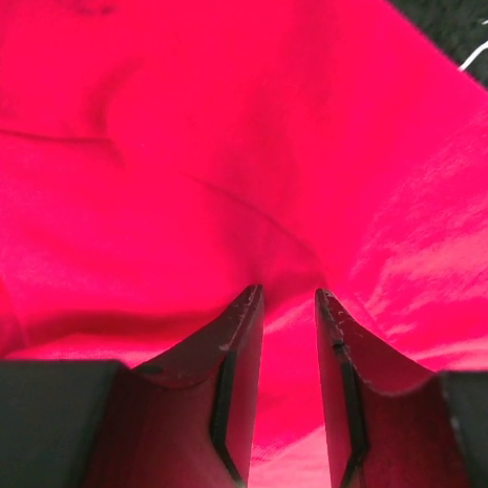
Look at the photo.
1. Under 1 in from my fingertips to the crimson fabric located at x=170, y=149?
no
